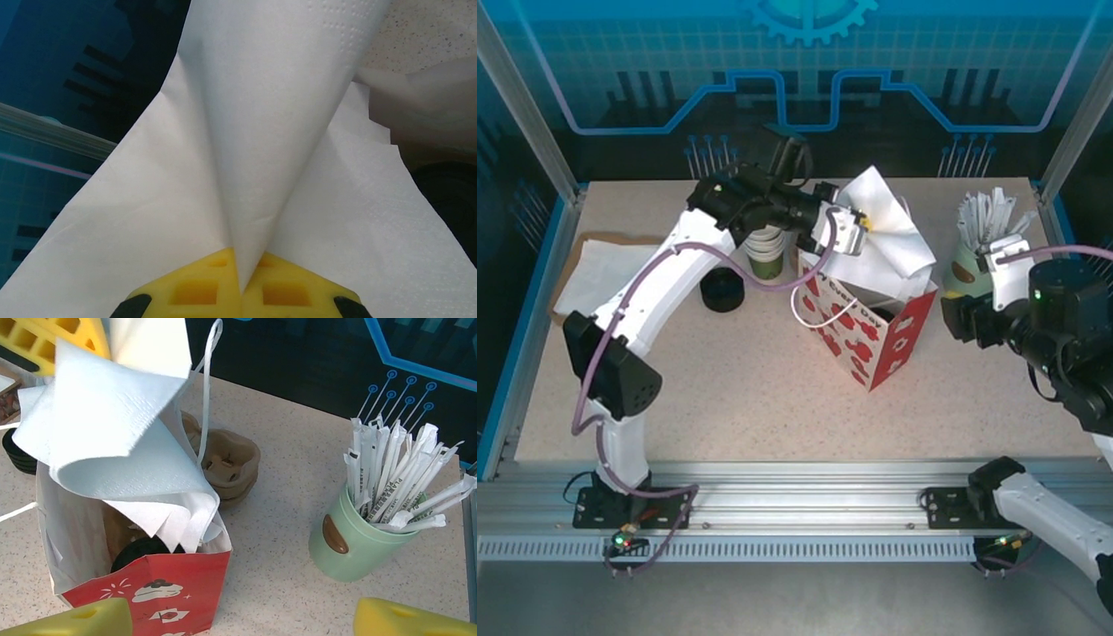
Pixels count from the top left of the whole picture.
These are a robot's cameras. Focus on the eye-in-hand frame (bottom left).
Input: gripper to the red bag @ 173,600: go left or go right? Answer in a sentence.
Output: To grasp the red bag @ 173,600, the jaws have to slide left.
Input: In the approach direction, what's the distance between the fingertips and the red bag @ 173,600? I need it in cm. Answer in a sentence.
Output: The forward distance from the fingertips along the tool axis to the red bag @ 173,600 is 13.4 centimeters.
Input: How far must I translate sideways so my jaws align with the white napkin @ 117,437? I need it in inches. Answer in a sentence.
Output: To line the gripper up with the white napkin @ 117,437, it needs to move 1.9 inches left.
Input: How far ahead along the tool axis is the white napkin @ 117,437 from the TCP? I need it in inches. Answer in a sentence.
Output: The forward offset of the white napkin @ 117,437 from the gripper's fingertips along the tool axis is 1.9 inches.
